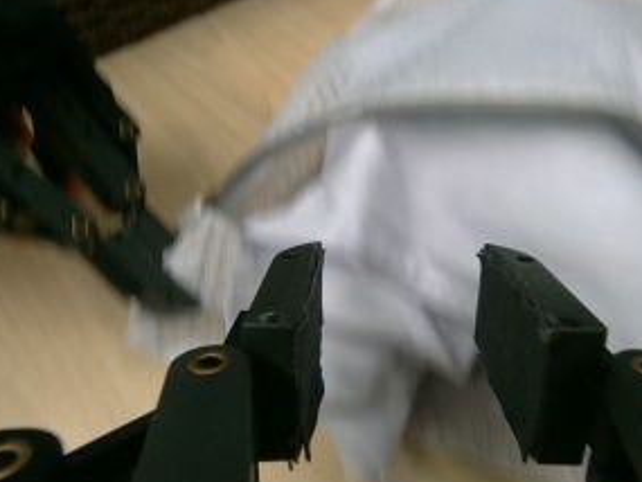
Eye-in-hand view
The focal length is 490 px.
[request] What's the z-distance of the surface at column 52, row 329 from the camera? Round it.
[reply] Around 0.21 meters.
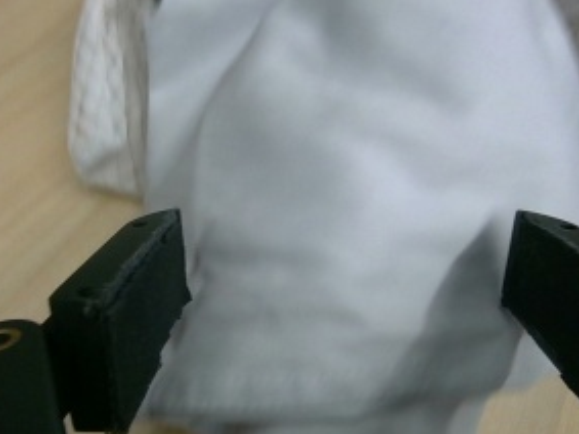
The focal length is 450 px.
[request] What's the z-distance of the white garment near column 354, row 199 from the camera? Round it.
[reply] Around 0.09 meters.
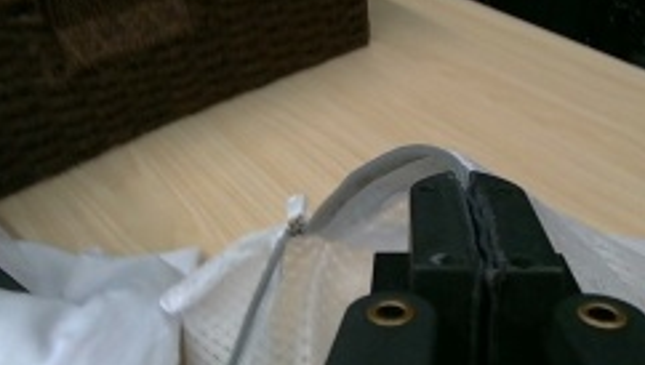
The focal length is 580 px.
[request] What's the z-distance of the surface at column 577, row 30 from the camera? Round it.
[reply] Around 1.37 meters.
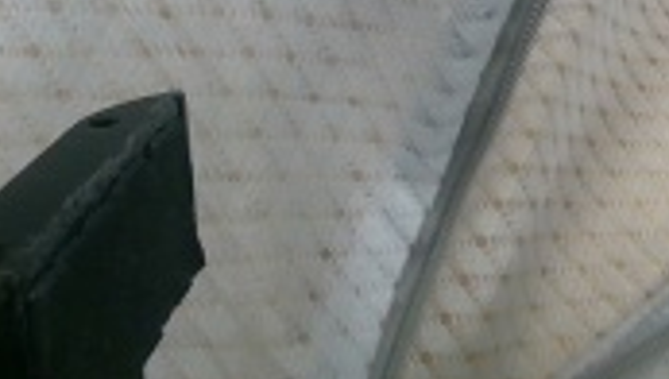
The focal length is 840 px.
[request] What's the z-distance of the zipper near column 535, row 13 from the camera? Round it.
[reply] Around 0.17 meters.
